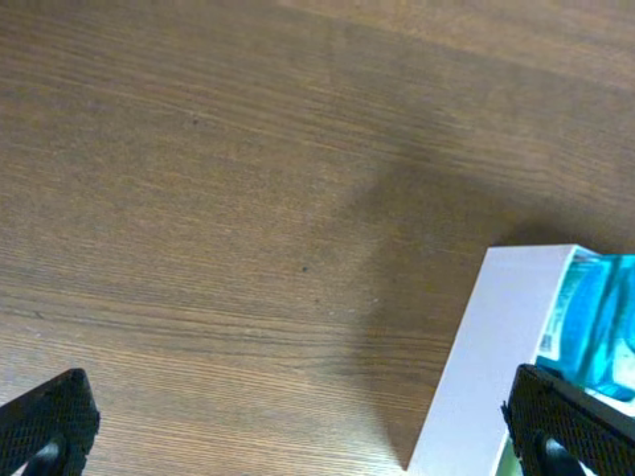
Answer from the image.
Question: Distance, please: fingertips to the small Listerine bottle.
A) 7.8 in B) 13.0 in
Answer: A

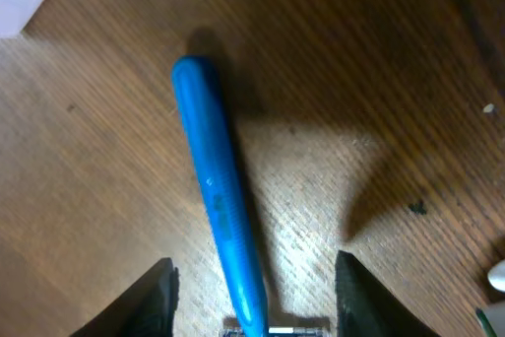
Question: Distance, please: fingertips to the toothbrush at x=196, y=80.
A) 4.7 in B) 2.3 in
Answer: B

